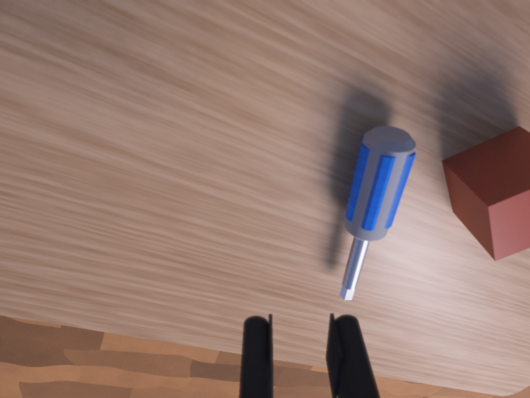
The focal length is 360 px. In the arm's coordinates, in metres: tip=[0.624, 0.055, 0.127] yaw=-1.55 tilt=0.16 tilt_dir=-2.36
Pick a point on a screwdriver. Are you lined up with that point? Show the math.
Screwdriver: pixel (375, 194)
Spot straight below the gripper: (271, 200)
Offset right in the picture ≈ 0.042 m
Offset up in the picture ≈ 0.016 m
Picture right, in the arm's axes = (cos(yaw), sin(yaw)) = (cos(-1.55), sin(-1.55)) = (0.021, -1.000)
Picture up, in the arm's axes = (-sin(yaw), cos(yaw)) = (1.000, 0.021)
Move = offset right * picture right + offset up * picture up = 0.042 * (0.021, -1.000) + 0.016 * (1.000, 0.021) = (0.017, -0.042) m
Target = tip + move = (0.624, 0.055) + (0.017, -0.042) = (0.641, 0.013) m
Distance to move = sqrt(0.017^2 + (-0.042)^2) = 0.045 m
Lined up (within 0.02 m)? 0.045 >= 0.02, so no
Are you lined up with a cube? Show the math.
Cube: pixel (493, 191)
Spot straight below the gripper: (271, 200)
Offset right in the picture ≈ 0.089 m
Offset up in the picture ≈ 0.019 m
Picture right, in the arm's axes = (cos(yaw), sin(yaw)) = (cos(-1.55), sin(-1.55)) = (0.021, -1.000)
Picture up, in the arm's axes = (-sin(yaw), cos(yaw)) = (1.000, 0.021)
Move = offset right * picture right + offset up * picture up = 0.089 * (0.021, -1.000) + 0.019 * (1.000, 0.021) = (0.021, -0.089) m
Target = tip + move = (0.624, 0.055) + (0.021, -0.089) = (0.645, -0.034) m
Distance to move = sqrt(0.021^2 + (-0.089)^2) = 0.091 m
Lined up (within 0.02 m)? 0.091 >= 0.02, so no
